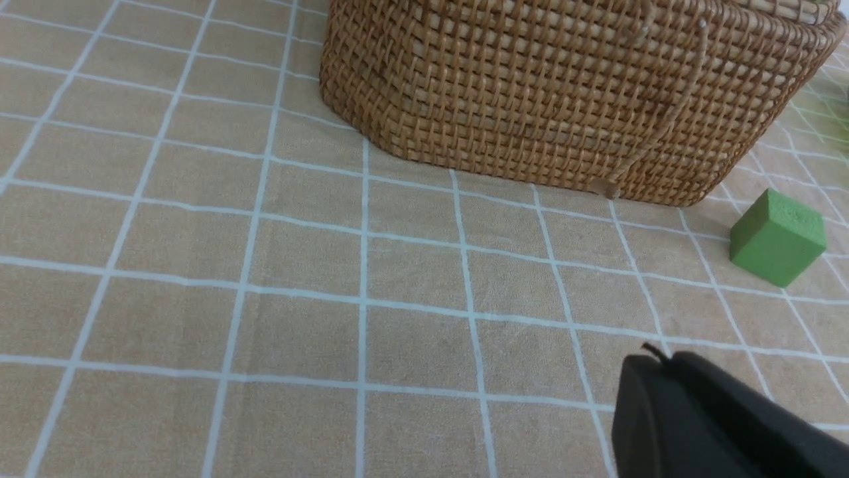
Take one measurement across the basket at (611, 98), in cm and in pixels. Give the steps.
True size ≈ 23.9 cm
Opposite edges: (325, 102), (786, 102)
Size in the image = 786 - 325 = 461 px
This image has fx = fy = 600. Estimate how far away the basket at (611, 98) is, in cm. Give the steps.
Distance from the camera = focal length × true size / size in the image = 600 × 23.9 / 461 = 31.1 cm
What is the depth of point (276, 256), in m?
0.249
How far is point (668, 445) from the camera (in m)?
0.086
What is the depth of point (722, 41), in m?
0.276
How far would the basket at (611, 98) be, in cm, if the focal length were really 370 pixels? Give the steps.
Distance from the camera = focal length × true size / size in the image = 370 × 23.9 / 461 = 19.2 cm
